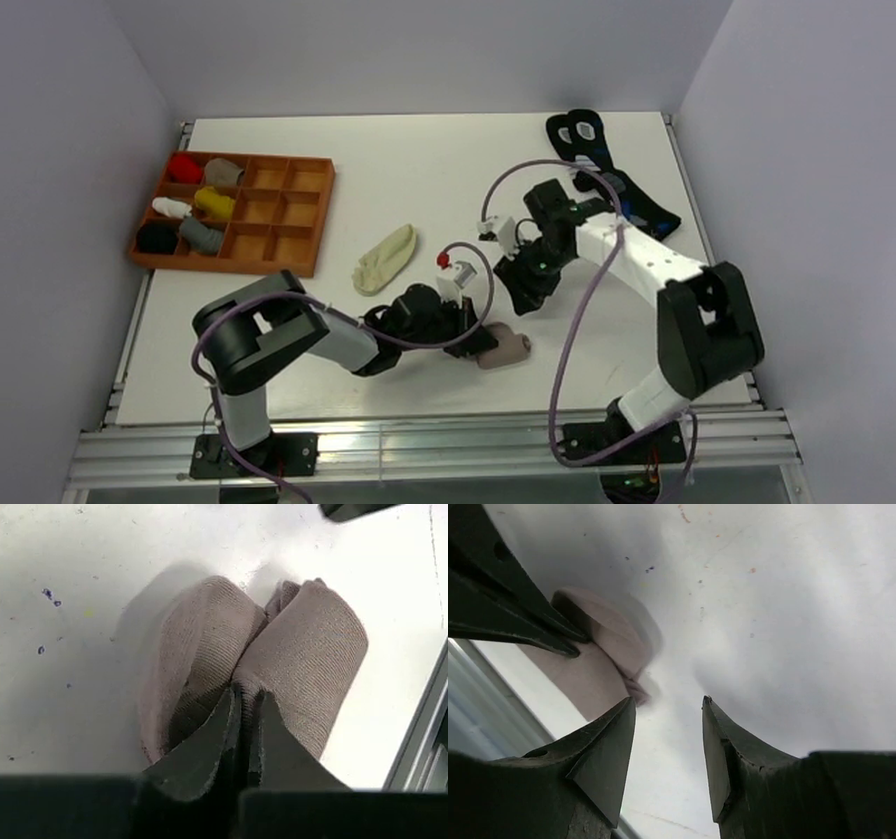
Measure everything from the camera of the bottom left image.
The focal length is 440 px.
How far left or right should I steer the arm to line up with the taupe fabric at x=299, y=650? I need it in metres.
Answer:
0.016 metres right.
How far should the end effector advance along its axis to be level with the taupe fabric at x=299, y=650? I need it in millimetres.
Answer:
Estimated 16 millimetres.
